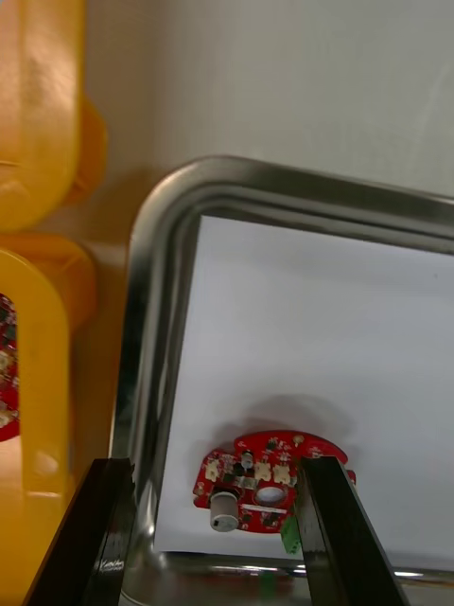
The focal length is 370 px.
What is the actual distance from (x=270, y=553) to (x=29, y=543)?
16.3 cm

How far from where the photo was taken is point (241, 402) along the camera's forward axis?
0.679 feet

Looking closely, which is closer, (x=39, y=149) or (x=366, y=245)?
(x=39, y=149)

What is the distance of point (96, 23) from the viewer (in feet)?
0.508

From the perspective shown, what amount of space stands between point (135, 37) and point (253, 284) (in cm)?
12.2

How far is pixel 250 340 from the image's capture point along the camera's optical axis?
0.645 ft

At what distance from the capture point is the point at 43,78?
10.1 cm

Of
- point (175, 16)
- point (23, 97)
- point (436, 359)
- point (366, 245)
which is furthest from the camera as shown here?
point (436, 359)

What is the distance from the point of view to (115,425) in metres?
0.174

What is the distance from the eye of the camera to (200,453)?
21.5 cm

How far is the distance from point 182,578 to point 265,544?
0.056 metres

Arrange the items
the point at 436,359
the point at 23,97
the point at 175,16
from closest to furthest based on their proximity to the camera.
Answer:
the point at 23,97
the point at 175,16
the point at 436,359

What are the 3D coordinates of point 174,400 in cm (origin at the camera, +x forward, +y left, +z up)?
(20.4, 2.4, -5.8)

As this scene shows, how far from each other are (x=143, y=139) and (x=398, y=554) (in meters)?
0.302

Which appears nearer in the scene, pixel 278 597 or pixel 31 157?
pixel 31 157

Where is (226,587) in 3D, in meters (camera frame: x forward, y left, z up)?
(0.228, -0.005, -0.182)

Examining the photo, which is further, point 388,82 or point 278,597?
point 278,597

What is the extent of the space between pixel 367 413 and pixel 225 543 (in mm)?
125

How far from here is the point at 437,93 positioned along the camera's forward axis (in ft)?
0.559

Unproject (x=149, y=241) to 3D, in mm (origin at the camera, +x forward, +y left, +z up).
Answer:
(151, 28, 21)

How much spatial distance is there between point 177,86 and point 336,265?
0.368 feet

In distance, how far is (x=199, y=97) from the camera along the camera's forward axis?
0.165m

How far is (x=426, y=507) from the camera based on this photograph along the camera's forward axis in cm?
23.7
